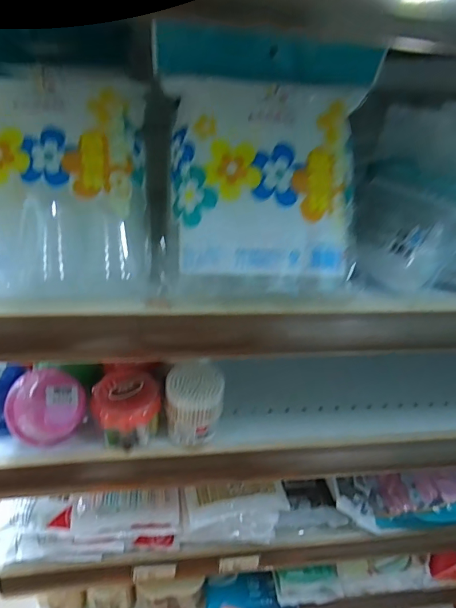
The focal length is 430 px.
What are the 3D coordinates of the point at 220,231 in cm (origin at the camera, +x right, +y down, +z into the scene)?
(-0.6, -6.0, 35.0)

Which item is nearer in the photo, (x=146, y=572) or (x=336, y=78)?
(x=336, y=78)

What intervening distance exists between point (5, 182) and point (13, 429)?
257 millimetres

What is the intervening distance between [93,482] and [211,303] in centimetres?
32.1

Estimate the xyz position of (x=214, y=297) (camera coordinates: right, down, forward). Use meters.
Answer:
(-0.012, -0.005, 0.375)

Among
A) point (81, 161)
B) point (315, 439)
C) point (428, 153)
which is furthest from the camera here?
point (315, 439)

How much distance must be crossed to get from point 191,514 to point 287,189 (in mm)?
451

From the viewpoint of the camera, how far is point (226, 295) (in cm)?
37.6

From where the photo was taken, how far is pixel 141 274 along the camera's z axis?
1.184ft

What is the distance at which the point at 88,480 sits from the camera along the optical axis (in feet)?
1.757

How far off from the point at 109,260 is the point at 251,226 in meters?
0.120

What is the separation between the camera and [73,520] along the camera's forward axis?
565mm

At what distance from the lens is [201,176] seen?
345 millimetres

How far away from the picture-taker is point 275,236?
35.3 centimetres

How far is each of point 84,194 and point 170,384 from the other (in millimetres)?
219

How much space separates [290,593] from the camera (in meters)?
0.750

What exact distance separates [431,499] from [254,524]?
0.306 metres

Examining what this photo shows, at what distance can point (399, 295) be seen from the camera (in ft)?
1.333

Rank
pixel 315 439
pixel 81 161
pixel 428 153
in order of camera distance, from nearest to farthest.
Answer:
pixel 81 161 → pixel 428 153 → pixel 315 439

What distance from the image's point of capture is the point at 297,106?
353 mm

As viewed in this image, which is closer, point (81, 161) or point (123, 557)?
point (81, 161)

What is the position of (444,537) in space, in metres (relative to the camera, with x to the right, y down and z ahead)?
(0.389, 0.420, 0.767)

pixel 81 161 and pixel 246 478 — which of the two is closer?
pixel 81 161
